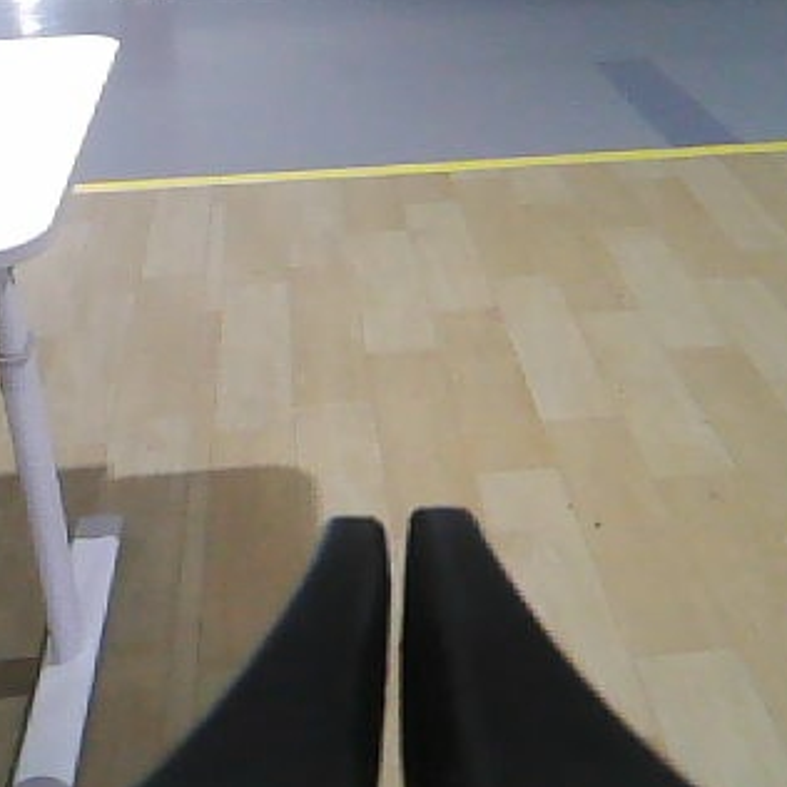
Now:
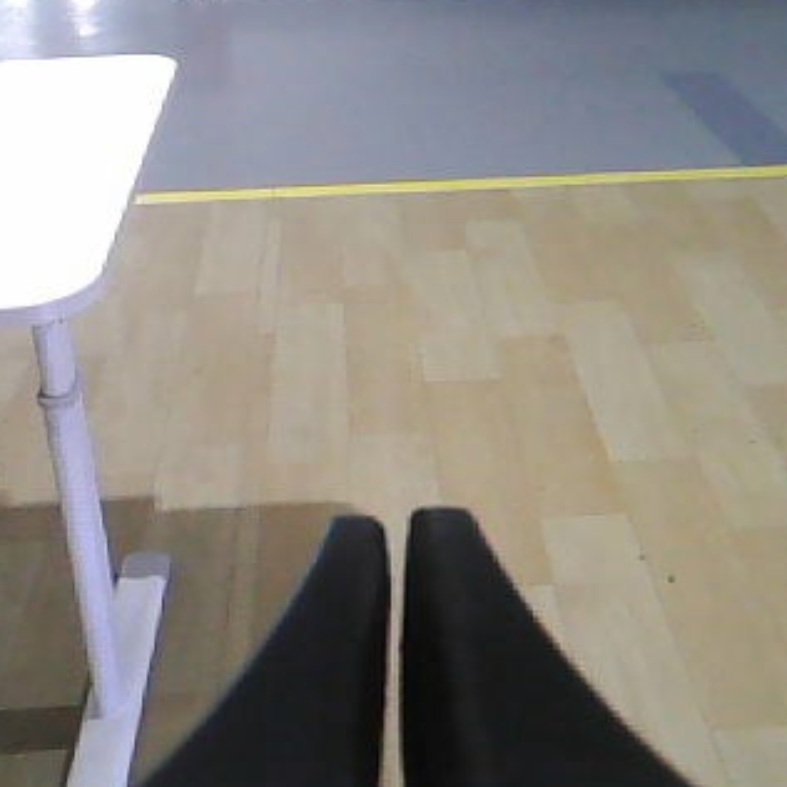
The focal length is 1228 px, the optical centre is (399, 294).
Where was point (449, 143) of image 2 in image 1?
[389, 130]
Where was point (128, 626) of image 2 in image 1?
[84, 582]
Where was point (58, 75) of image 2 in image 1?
[5, 55]
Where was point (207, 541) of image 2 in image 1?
[159, 504]
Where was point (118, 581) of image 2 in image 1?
[73, 542]
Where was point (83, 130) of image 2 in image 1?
[31, 103]
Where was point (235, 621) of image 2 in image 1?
[186, 576]
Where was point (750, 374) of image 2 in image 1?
[675, 339]
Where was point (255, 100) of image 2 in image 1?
[199, 92]
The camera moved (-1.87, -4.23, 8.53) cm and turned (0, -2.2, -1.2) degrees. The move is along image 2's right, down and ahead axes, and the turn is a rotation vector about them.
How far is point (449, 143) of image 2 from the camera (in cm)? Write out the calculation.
Same point in image 1: (389, 130)
Lens distortion: small
Corrected for the turn = (389, 130) rotated by (0, 2.2, 1.2) degrees = (440, 130)
Disparity in y = 130 − 143 = -13 px
Pixels from centre = 130 − 294 = -164 px
Depth = (focal length × move down − pixels from centre × move ahead) / disparity = (1228 × (-4.23) − (-164) × 8.53) / (-13) = (-5194.44 − (-1398.92)) / (-13) = -3795.52 / (-13) = 292.0 cm
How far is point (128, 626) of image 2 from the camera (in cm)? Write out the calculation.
Same point in image 1: (84, 582)
Lens distortion: small
Corrected for the turn = (84, 582) rotated by (0, 2.2, 1.2) degrees = (128, 573)
Disparity in y = 573 − 626 = -53 px
Pixels from centre = 573 − 294 = 279 px
Depth = (focal length × move down − pixels from centre × move ahead) / disparity = (1228 × (-4.23) − 279 × 8.53) / (-53) = (-5194.44 − 2379.87) / (-53) = -7574.31 / (-53) = 142.9 cm
